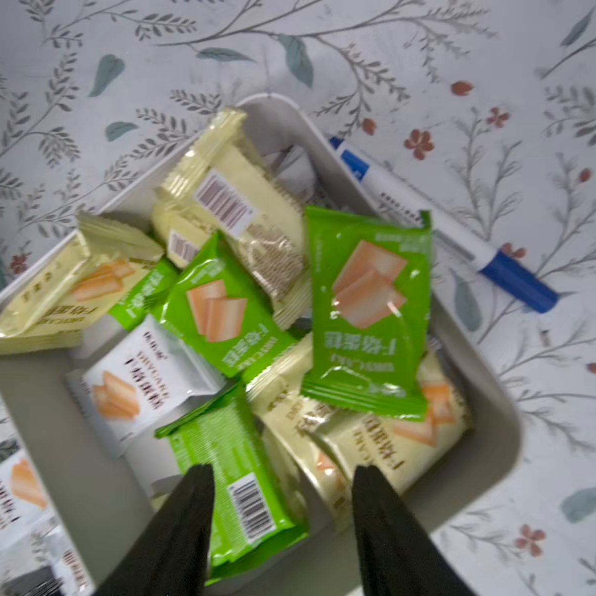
How far ahead of the fingertips is the smooth round-cornered storage box at x=45, y=423, measured along the gripper's pointing direction? Answer in a sentence.
Answer: Looking down the gripper's axis, the fingertips are behind the smooth round-cornered storage box at x=45, y=423 by 2.3 inches.
Left or right: which way must the jaws travel to line up with the smooth round-cornered storage box at x=45, y=423? Answer in a sentence.
Answer: The smooth round-cornered storage box at x=45, y=423 lies to the gripper's left.
